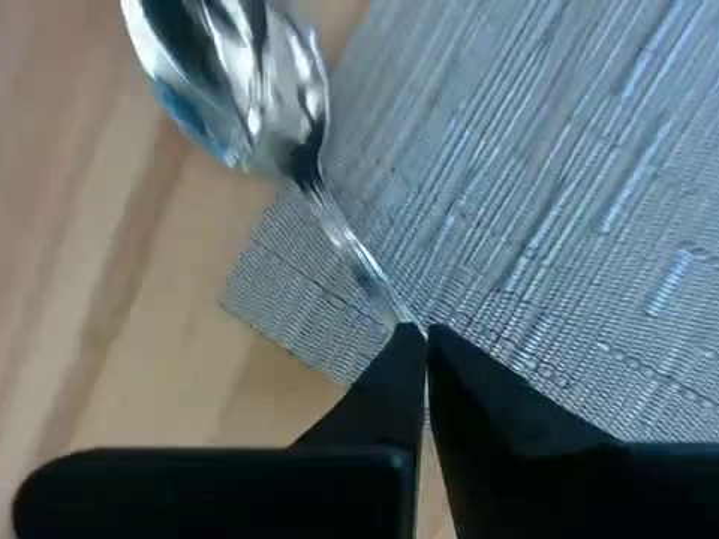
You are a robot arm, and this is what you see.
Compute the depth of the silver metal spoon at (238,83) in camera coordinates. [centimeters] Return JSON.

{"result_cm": 11.4}

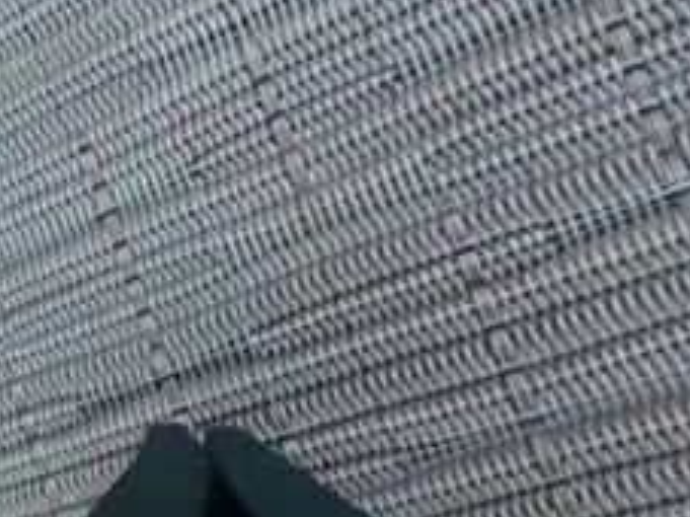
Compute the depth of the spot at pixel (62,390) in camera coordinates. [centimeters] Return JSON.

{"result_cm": 12.0}

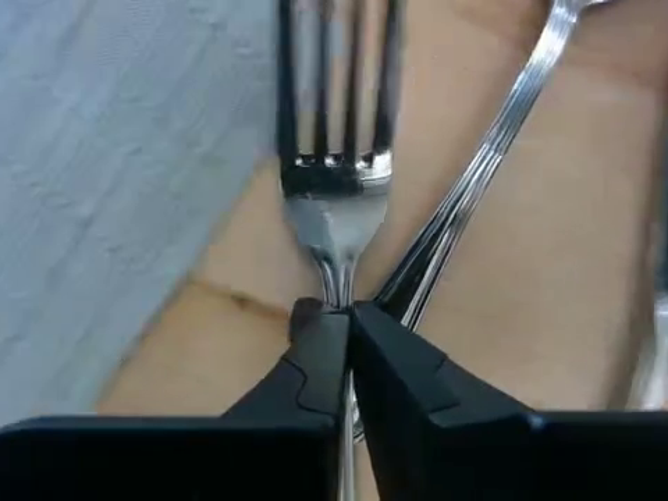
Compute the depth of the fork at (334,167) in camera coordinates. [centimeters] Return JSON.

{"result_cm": 10.7}

